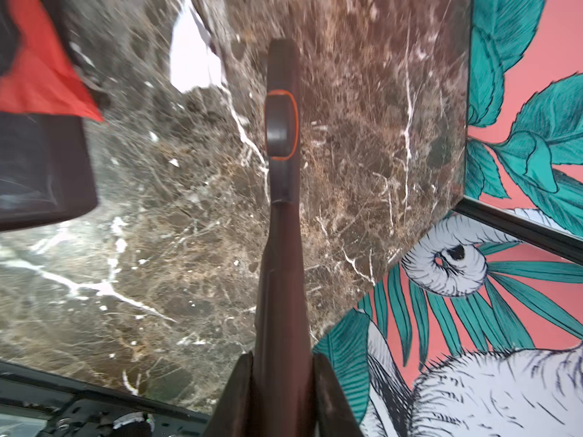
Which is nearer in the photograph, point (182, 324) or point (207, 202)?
point (207, 202)

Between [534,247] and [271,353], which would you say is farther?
[534,247]

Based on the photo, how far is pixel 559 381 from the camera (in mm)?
414

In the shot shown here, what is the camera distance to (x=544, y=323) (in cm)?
46.8

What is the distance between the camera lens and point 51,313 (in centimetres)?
23.8

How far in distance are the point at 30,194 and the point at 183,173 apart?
0.403 feet

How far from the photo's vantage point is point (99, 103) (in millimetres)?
199

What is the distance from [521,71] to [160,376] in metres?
0.714

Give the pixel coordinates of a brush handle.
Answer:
(279, 189)

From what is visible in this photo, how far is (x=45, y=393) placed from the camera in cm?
26.4

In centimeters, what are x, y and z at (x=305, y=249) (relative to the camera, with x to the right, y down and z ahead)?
(2.2, 4.9, 40.1)

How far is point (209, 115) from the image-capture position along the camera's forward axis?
247 millimetres

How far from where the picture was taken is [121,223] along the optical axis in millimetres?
241

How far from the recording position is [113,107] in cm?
20.4

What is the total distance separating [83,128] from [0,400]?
294mm

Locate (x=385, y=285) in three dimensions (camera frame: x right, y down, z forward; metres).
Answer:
(0.237, 0.161, 0.631)

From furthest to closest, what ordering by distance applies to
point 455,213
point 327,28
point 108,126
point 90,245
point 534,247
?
point 455,213, point 534,247, point 327,28, point 90,245, point 108,126

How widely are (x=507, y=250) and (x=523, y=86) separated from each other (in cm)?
32.4
